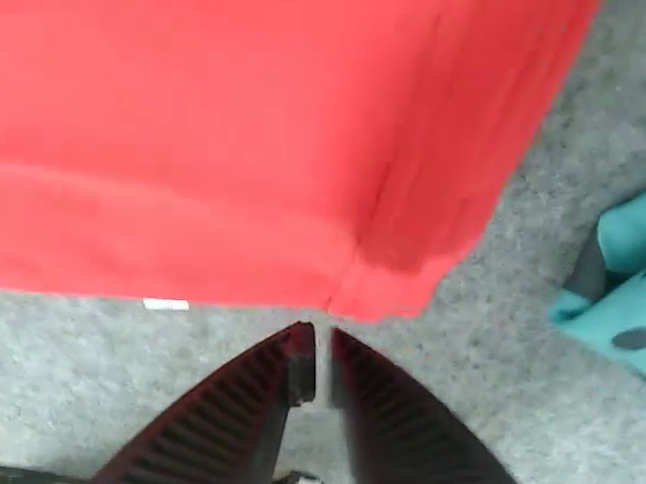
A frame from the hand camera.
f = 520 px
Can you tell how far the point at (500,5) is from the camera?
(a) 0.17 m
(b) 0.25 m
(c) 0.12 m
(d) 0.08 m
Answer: c
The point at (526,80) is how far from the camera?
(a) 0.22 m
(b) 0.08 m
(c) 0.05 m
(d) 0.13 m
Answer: d
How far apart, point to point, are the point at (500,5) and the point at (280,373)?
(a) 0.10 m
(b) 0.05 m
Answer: a
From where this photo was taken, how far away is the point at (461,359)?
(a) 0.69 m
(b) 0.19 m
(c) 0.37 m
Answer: b
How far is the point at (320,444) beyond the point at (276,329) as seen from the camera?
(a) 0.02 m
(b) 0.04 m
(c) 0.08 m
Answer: b
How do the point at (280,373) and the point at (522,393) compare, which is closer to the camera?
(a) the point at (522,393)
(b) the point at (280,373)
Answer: b
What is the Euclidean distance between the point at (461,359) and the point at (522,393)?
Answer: 0.03 m
